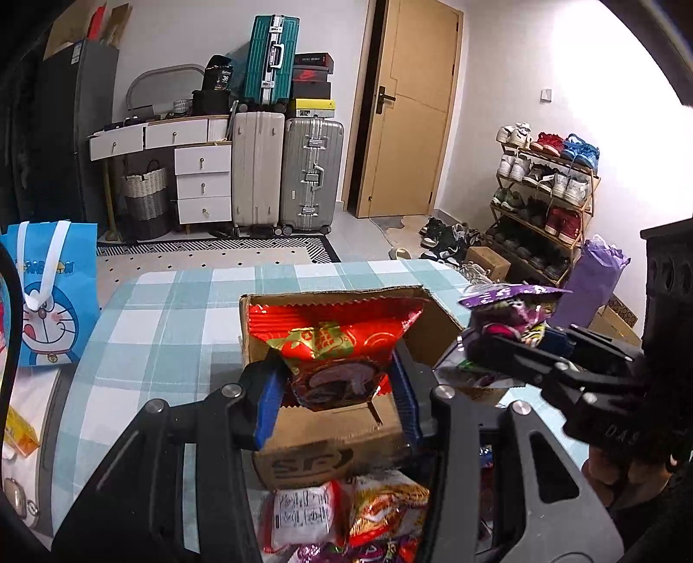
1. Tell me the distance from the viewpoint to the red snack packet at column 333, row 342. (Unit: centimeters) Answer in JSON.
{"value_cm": 11.5}
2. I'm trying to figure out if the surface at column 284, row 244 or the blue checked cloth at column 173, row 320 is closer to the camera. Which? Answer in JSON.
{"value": "blue checked cloth at column 173, row 320"}
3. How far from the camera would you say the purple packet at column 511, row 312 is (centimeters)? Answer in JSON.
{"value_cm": 14.6}
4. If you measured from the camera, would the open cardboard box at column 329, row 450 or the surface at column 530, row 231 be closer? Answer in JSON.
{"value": "open cardboard box at column 329, row 450"}
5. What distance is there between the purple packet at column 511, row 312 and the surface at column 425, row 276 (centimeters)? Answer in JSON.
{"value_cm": 47.6}
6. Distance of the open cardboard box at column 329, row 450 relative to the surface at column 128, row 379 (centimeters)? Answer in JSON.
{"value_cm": 30.8}
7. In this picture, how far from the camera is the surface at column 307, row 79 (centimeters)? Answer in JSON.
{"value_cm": 152.3}
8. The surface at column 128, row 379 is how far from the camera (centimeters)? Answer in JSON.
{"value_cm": 26.6}
